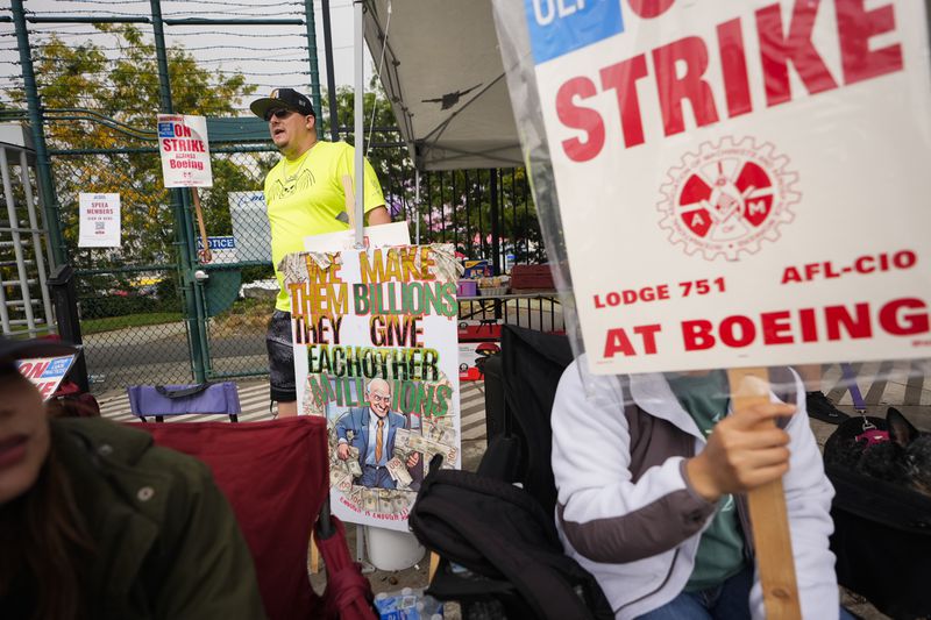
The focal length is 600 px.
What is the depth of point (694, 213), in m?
1.078
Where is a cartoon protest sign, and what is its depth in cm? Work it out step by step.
Location: (377, 370)
Endpoints: (370, 249), (391, 528)
Apparent size = sqrt((391 - 370)^2 + (528 - 249)^2) = 280 px
Physical size ≈ 104.7 cm
Depth = focal length * physical size / apparent size = 600 * 104.7 / 280 = 224.4 cm
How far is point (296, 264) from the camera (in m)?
2.313
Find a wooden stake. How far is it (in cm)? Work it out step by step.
Location: (203, 229)
Endpoints: (194, 187), (207, 262)
Apparent size = sqrt((207 - 194)^2 + (262 - 187)^2) = 76 px
Physical size ≈ 60.2 cm
Depth = focal length * physical size / apparent size = 600 * 60.2 / 76 = 475.3 cm
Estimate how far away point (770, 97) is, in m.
1.034
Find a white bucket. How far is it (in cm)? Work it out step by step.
Location: (392, 548)
Endpoints: (365, 541), (423, 556)
Apparent size = sqrt((423 - 365)^2 + (556 - 541)^2) = 60 px
Physical size ≈ 23.6 cm
Depth = focal length * physical size / apparent size = 600 * 23.6 / 60 = 236.0 cm
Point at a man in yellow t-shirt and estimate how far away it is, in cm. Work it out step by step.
Location: (303, 212)
Endpoints: (286, 414), (310, 100)
Apparent size = sqrt((310 - 286)^2 + (414 - 100)^2) = 315 px
Physical size ≈ 132.9 cm
Depth = focal length * physical size / apparent size = 600 * 132.9 / 315 = 253.1 cm
